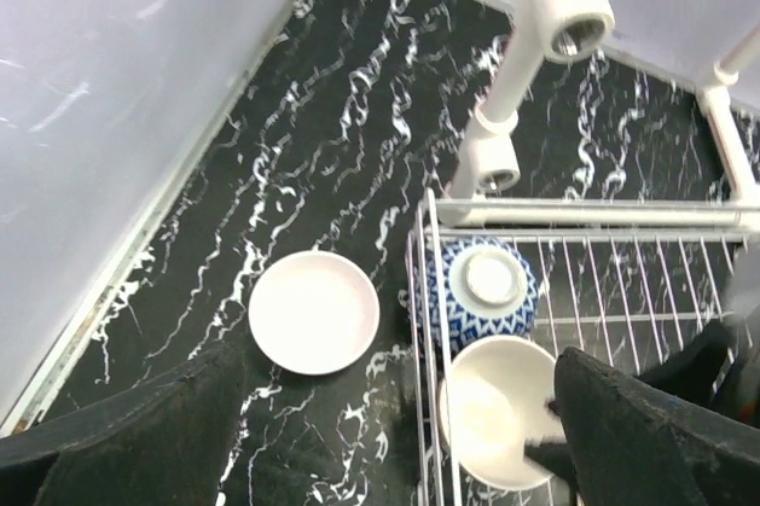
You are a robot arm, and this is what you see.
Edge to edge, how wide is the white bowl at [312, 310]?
0.112 m.

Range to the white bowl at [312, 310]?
0.490 m.

